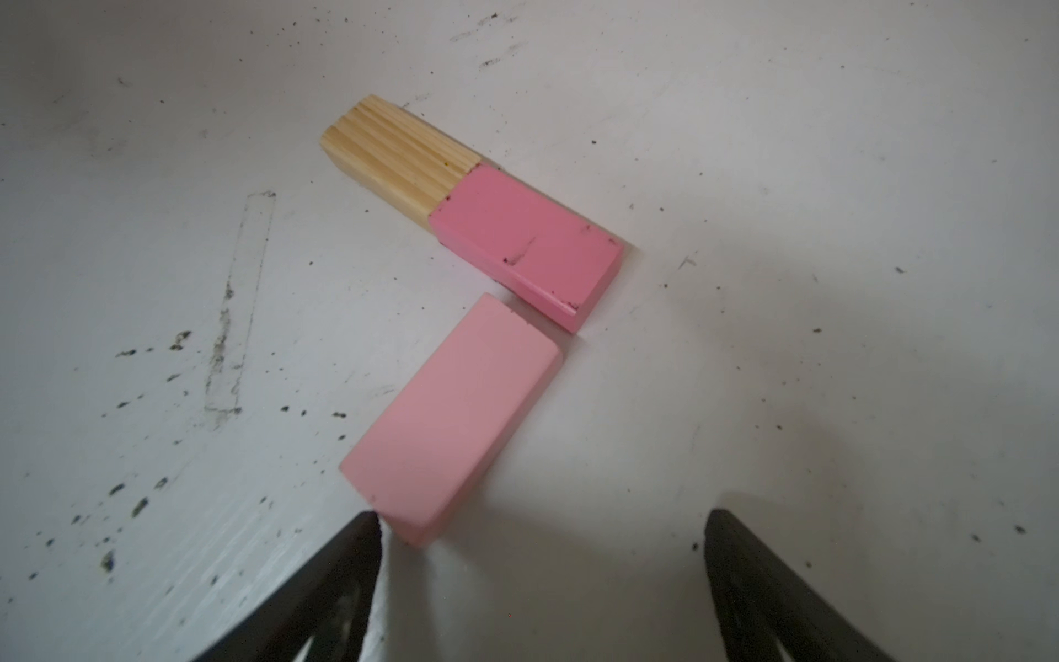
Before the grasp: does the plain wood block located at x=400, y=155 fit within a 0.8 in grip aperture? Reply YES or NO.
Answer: NO.
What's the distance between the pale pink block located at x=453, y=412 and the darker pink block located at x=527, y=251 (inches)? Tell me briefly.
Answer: Around 2.1 in, point to point.
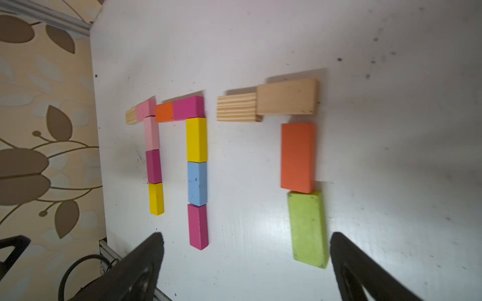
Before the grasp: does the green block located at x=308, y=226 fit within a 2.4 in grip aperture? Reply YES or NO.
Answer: YES.
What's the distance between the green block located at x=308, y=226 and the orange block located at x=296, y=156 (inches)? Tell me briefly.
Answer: Around 2.4 in, point to point.
